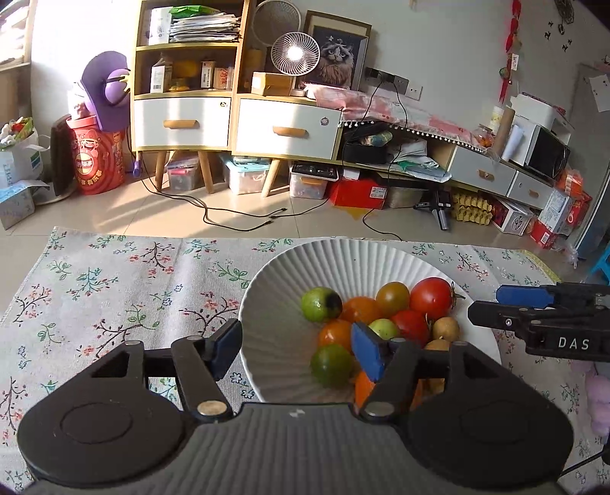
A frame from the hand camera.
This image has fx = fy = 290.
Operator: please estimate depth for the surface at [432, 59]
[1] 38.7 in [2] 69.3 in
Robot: [1] 38.7 in
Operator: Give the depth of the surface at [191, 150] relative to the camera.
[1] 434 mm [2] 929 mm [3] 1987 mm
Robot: [2] 929 mm
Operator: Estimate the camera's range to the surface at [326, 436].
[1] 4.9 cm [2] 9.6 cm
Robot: [1] 4.9 cm
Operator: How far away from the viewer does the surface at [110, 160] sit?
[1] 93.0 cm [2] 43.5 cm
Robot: [1] 93.0 cm
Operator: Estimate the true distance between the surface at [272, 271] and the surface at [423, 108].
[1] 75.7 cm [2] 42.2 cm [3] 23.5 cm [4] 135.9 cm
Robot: [4] 135.9 cm
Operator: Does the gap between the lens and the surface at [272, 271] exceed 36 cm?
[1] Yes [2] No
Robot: [2] No
